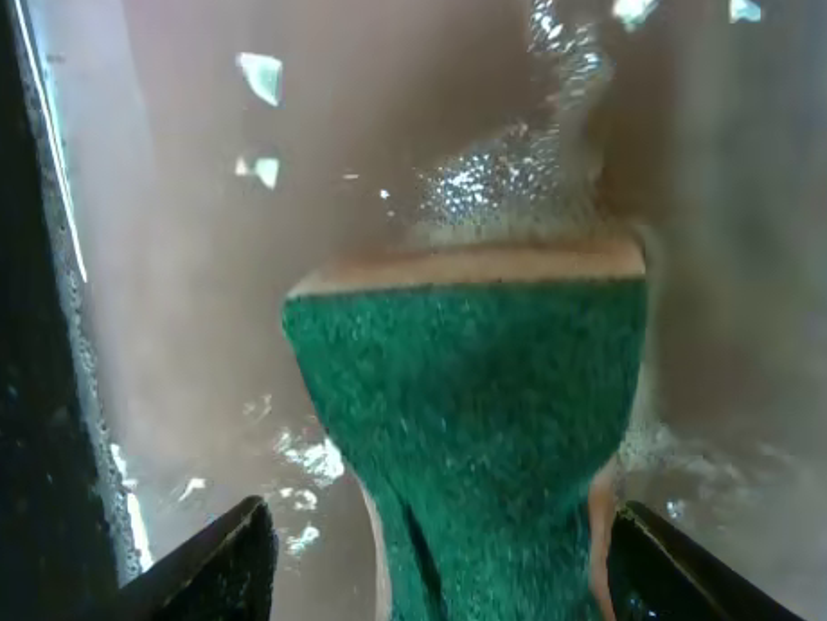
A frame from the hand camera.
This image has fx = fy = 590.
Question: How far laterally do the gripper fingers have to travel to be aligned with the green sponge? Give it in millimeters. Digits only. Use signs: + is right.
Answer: 5

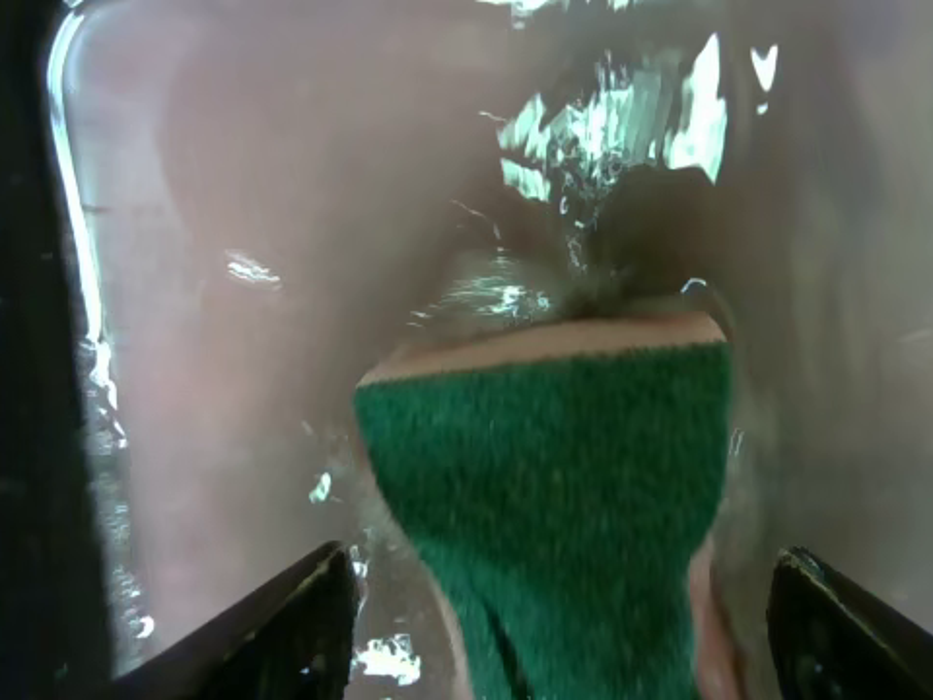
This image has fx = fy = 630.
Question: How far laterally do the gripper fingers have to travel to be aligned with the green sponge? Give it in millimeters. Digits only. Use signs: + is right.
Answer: -1

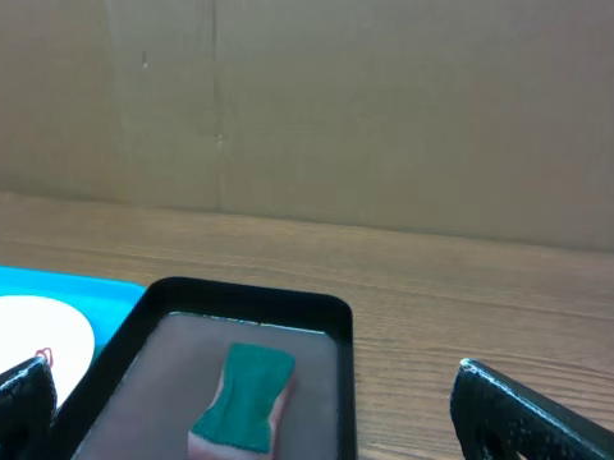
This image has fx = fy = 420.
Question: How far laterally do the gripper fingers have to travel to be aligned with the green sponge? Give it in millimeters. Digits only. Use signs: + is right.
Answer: 5

